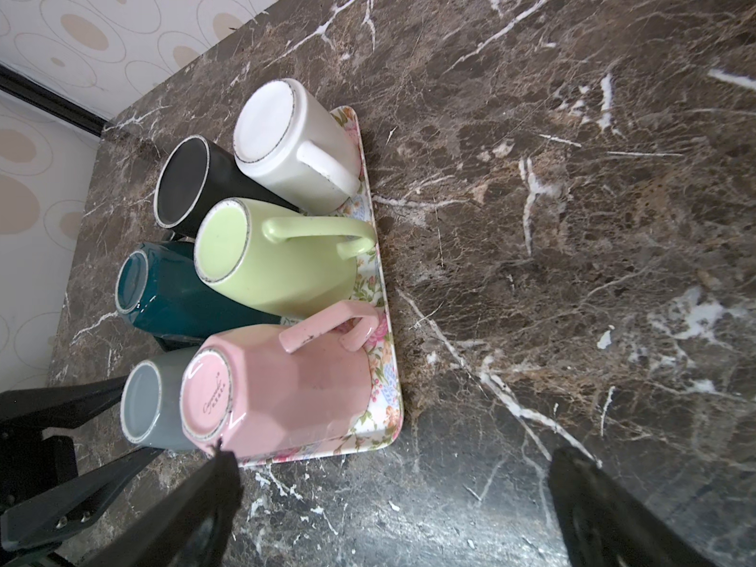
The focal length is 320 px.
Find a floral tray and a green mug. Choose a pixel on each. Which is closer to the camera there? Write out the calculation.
Floral tray: pixel (374, 431), depth ≈ 24.7 cm
Green mug: pixel (275, 258), depth ≈ 21.4 cm
Comparison: 21.4 < 24.7
Closer to the camera: green mug
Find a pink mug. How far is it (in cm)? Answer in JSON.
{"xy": [275, 384], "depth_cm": 18.1}
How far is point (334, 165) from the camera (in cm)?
24.5
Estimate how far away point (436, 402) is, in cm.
23.5
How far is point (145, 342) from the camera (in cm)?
43.7
